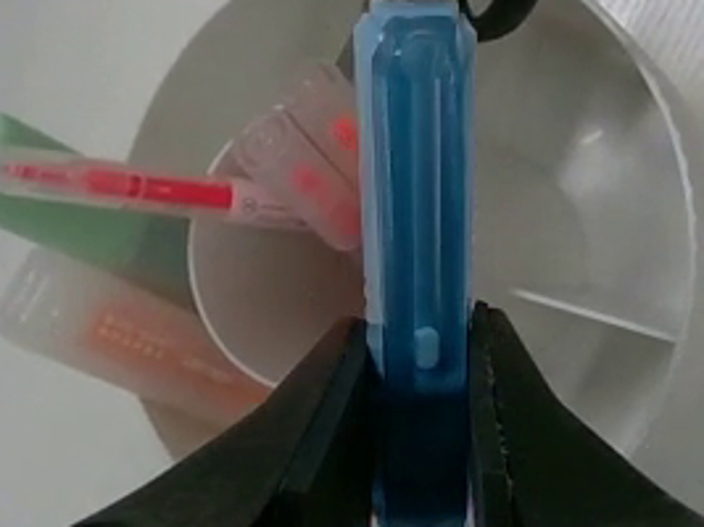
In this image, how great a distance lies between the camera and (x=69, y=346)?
0.247 metres

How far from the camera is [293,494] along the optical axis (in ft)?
0.279

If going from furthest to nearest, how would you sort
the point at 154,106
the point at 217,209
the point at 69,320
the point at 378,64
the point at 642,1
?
1. the point at 642,1
2. the point at 154,106
3. the point at 69,320
4. the point at 217,209
5. the point at 378,64

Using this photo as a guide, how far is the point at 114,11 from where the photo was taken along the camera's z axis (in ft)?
1.307

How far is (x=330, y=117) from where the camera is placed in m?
0.206

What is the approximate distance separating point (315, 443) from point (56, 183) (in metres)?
0.125

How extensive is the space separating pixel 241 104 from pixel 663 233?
0.118m

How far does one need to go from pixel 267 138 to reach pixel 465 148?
9.9 centimetres

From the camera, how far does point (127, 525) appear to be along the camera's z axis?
0.080 meters

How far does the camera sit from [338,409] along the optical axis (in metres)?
0.106

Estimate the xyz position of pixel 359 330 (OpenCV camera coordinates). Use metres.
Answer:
(0.001, 0.008, 0.134)

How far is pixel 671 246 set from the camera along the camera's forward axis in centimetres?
27.2

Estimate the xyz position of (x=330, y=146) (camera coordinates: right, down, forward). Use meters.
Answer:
(-0.004, -0.024, 0.209)

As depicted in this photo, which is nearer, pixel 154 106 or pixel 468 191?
pixel 468 191

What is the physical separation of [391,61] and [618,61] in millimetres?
175

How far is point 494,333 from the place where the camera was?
0.429 feet

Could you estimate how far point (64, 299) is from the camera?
0.808 ft

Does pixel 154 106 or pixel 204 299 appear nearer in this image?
pixel 204 299

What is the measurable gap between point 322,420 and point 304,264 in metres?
0.134

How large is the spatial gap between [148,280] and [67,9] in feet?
0.642

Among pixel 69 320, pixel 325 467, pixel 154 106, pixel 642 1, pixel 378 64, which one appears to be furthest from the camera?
pixel 642 1

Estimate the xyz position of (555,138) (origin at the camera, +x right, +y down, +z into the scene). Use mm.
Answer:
(56, -35, 285)

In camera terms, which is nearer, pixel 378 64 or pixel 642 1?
pixel 378 64
